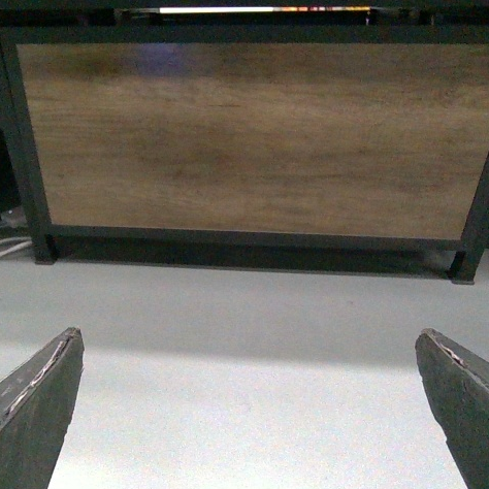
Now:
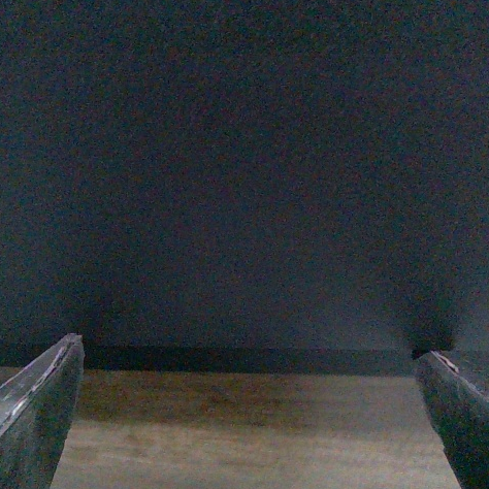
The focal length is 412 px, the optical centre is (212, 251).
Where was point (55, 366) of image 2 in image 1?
on the gripper
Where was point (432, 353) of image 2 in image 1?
on the gripper
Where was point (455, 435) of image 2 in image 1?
on the gripper
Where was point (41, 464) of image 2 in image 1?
on the gripper
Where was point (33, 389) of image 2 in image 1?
on the gripper
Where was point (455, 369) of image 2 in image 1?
on the gripper
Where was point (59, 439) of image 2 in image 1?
on the gripper
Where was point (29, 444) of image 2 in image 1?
on the gripper
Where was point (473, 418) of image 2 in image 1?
on the gripper
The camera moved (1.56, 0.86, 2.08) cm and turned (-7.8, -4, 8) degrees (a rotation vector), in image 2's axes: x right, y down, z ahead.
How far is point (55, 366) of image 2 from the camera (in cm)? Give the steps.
Same point in image 1: it moves with the camera, so can't triangulate
Depth by eye ≈ 8.2 cm
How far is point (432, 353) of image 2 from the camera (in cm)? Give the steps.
Same point in image 1: it moves with the camera, so can't triangulate
Depth by eye ≈ 9.2 cm
